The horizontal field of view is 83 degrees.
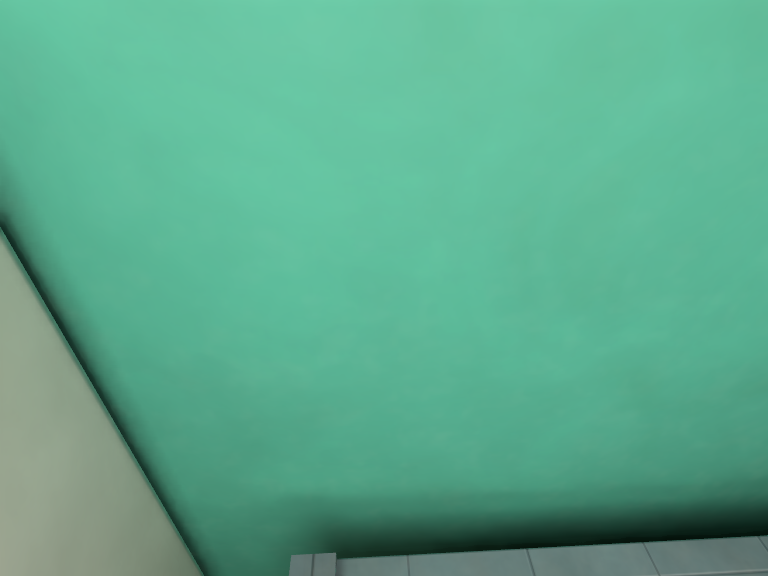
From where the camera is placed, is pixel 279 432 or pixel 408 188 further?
pixel 279 432

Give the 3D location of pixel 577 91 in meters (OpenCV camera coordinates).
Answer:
(0.208, -0.211, 0.468)

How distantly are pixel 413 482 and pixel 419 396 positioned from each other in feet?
0.872

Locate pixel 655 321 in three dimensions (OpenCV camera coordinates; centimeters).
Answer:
(41.6, 5.1, 66.8)

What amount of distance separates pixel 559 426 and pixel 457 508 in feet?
1.065

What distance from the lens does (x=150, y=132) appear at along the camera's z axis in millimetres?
472

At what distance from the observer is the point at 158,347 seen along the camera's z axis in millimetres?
652

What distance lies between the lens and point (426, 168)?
1.672ft

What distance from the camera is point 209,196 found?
517mm

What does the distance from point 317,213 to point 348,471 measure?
1.843 ft

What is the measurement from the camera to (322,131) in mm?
480

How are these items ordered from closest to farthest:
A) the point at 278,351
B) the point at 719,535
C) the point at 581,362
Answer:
the point at 278,351 < the point at 581,362 < the point at 719,535

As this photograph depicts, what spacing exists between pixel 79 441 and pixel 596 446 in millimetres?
890

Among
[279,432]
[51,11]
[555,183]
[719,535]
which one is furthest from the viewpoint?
[719,535]

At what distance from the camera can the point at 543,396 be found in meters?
0.758

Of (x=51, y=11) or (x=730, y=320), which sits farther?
(x=730, y=320)

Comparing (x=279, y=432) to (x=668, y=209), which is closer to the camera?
(x=668, y=209)

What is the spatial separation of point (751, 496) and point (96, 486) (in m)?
1.335

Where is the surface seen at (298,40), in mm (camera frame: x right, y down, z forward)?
(-84, -243, 428)

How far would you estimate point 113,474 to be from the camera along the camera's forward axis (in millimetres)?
709

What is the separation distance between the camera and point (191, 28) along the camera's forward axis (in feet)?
1.371

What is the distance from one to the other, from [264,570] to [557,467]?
774mm

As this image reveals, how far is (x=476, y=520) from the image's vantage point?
39.51 inches
